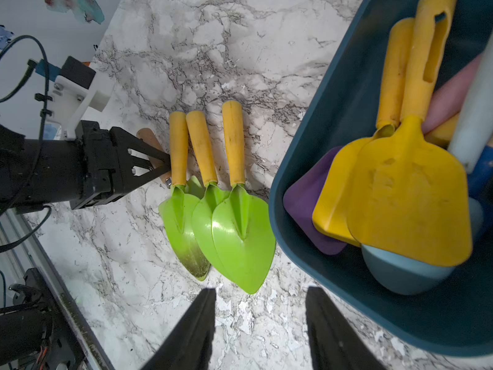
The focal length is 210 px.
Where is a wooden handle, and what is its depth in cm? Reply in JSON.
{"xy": [232, 107], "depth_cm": 24.8}
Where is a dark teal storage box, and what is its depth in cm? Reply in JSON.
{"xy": [479, 313], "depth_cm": 13.0}
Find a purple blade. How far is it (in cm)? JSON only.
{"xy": [302, 194], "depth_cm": 18.8}
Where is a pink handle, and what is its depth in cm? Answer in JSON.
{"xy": [446, 102], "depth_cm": 16.4}
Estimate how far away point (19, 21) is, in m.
0.384
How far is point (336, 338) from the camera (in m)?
0.066
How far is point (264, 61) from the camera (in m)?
0.270
